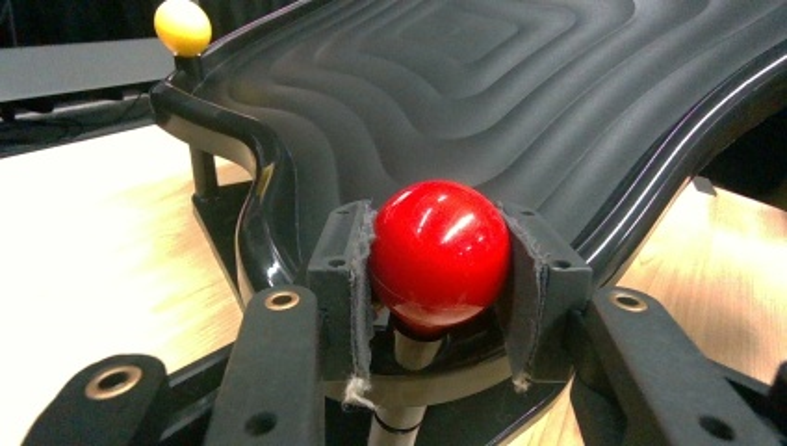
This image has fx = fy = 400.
The physical width of the red knob comes out to 3.3 cm.
The photo places the red knob at a depth of 8.2 cm.
